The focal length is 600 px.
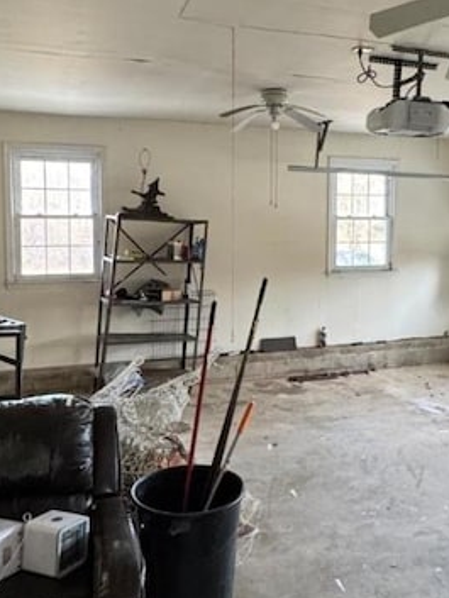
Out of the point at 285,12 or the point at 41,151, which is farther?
the point at 41,151

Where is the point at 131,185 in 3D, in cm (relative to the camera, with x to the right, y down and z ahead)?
(-92, -117, 603)

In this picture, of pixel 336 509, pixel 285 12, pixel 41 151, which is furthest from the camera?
pixel 41 151

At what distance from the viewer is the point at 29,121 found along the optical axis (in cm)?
571

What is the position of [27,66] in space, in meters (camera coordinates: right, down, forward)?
(-1.28, -1.54, 3.91)

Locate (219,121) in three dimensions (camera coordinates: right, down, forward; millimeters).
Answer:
(-35, -1858, 6047)

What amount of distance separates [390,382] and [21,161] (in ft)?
14.4

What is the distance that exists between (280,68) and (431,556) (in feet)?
9.93

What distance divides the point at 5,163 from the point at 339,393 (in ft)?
12.9

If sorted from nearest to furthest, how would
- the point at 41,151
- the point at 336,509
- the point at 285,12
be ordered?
the point at 285,12 → the point at 336,509 → the point at 41,151

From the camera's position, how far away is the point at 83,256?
19.9 feet

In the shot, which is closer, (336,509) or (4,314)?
(336,509)

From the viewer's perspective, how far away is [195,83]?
169 inches

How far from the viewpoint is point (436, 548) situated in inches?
126

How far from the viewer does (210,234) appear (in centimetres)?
631

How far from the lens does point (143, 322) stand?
20.4 feet

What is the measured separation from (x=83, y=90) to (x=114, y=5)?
2.00m

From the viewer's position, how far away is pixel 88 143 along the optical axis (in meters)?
5.87

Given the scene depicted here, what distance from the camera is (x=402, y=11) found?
6.37 feet

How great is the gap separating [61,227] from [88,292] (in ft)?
2.27

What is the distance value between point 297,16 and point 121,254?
143 inches

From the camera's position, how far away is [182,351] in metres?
6.20
